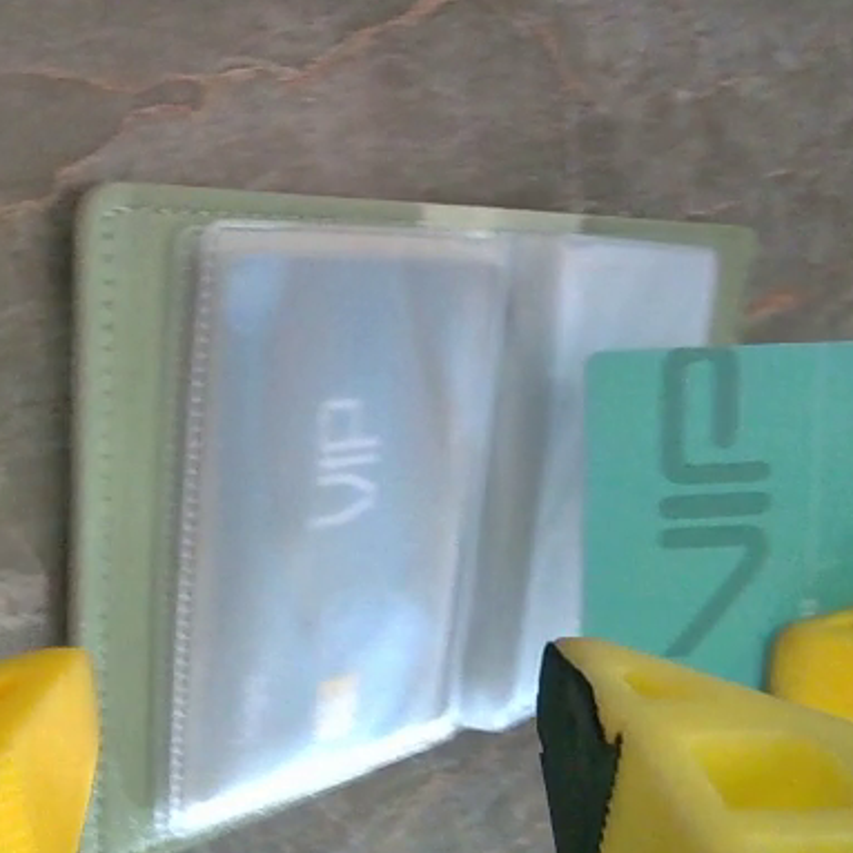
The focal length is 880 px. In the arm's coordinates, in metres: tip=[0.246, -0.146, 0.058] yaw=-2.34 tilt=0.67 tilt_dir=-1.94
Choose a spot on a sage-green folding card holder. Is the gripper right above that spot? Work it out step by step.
Sage-green folding card holder: at (328, 388)
Where the gripper would land: (156, 563)
Gap right in the picture ≈ 0.028 m
Gap up in the picture ≈ 0.021 m
Picture right, in the arm's axes = (cos(yaw), sin(yaw)) = (cos(-2.34), sin(-2.34)) = (-0.696, -0.718)
Picture up, in the arm's axes = (-sin(yaw), cos(yaw)) = (0.718, -0.696)
Move = gap right · picture right + gap up · picture up = 0.028 · (-0.696, -0.718) + 0.021 · (0.718, -0.696) = (-0.004, -0.035) m
Target = tip + move = (0.246, -0.146) + (-0.004, -0.035) = (0.242, -0.181) m
Length of the move = √((-0.004)² + (-0.035)²) = 0.035 m
Lined up (within 0.02 m)? 0.035 ≥ 0.02, so no
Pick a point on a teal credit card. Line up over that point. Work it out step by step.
Teal credit card: at (733, 455)
Where the gripper would land: (156, 563)
Gap right in the picture ≈ 0.091 m
Gap up in the picture ≈ 0.006 m
Picture right, in the arm's axes = (cos(yaw), sin(yaw)) = (cos(-2.34), sin(-2.34)) = (-0.696, -0.718)
Picture up, in the arm's axes = (-sin(yaw), cos(yaw)) = (0.718, -0.696)
Move = gap right · picture right + gap up · picture up = 0.091 · (-0.696, -0.718) + 0.006 · (0.718, -0.696) = (-0.059, -0.070) m
Target = tip + move = (0.246, -0.146) + (-0.059, -0.070) = (0.187, -0.216) m
Length of the move = √((-0.059)² + (-0.070)²) = 0.092 m
Lined up before the move (within 0.02 m)? 0.092 ≥ 0.02, so no
